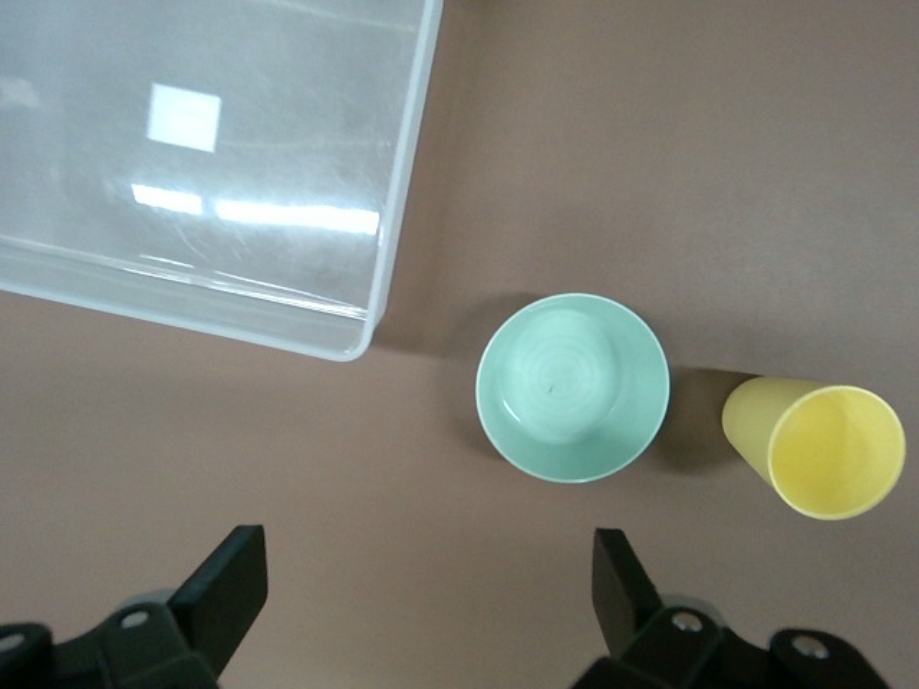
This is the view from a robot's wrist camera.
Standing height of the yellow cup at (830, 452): 0.076 m
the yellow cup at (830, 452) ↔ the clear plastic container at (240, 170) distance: 0.423 m
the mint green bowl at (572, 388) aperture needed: 0.120 m
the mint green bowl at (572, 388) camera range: 0.381 m
